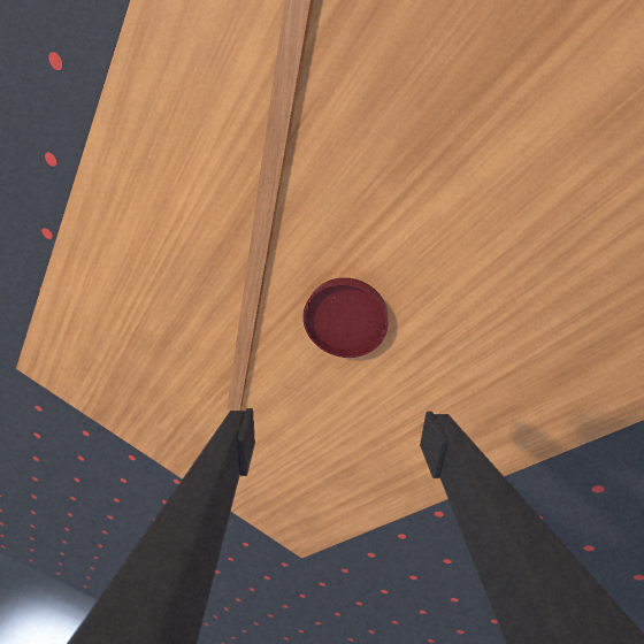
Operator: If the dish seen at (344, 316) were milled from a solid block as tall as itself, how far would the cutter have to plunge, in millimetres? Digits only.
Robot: 7
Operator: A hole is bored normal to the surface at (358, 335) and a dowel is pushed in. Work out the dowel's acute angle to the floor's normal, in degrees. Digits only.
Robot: 0
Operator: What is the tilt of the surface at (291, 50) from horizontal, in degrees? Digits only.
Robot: 0
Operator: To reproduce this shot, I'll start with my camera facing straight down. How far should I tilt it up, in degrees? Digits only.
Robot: 32
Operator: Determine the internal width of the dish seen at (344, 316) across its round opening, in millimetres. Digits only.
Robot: 53
